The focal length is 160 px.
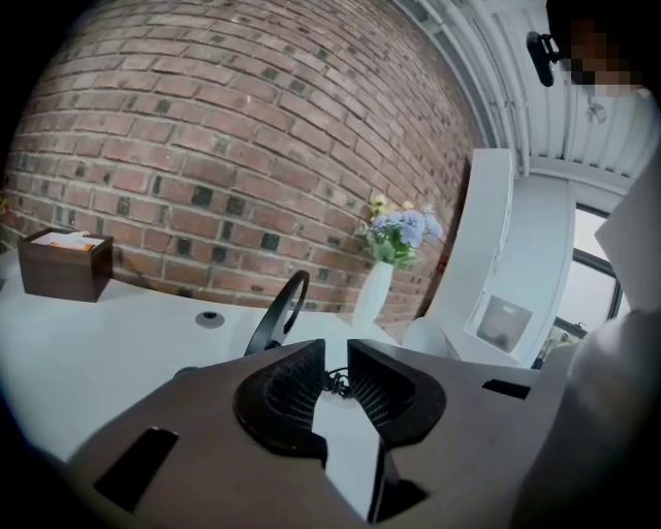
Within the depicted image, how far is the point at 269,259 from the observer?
0.374m

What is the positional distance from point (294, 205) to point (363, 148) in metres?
0.278

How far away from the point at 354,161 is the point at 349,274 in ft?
1.168

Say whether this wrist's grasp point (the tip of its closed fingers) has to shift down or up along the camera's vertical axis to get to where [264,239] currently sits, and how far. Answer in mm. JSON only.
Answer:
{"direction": "up", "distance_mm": 112}

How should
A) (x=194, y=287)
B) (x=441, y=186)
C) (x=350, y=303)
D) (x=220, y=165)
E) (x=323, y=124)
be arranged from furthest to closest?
(x=441, y=186) → (x=350, y=303) → (x=323, y=124) → (x=194, y=287) → (x=220, y=165)

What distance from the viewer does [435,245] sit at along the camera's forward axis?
790mm

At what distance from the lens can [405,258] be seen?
37.4 centimetres

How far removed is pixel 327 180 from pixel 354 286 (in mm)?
362

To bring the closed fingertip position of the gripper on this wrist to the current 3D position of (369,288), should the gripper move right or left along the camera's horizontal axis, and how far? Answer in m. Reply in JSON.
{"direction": "right", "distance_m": 0.088}

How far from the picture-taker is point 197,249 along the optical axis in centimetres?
27.9

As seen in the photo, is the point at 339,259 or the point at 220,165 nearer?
the point at 220,165

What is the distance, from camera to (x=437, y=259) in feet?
2.807

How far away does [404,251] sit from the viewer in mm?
348

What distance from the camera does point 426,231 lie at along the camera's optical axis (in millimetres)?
340

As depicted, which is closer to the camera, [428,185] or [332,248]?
[332,248]

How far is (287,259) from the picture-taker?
40.0 centimetres

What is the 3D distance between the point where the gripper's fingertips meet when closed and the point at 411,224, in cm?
30.4

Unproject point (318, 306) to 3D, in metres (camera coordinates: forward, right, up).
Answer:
(0.499, -0.050, -0.141)

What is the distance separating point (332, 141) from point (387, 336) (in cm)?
58.7

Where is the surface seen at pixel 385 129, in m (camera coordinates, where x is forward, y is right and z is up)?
(0.418, 0.176, 0.456)

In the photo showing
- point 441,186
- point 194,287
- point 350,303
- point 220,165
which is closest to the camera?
point 220,165

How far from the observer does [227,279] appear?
333 millimetres

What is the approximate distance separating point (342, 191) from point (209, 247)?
369 millimetres

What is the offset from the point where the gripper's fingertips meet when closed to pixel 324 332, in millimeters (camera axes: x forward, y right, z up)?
(264, -31, -121)

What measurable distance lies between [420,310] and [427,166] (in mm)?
861

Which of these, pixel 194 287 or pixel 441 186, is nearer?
pixel 194 287

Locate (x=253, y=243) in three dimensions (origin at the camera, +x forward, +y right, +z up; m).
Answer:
(0.343, -0.190, 0.048)
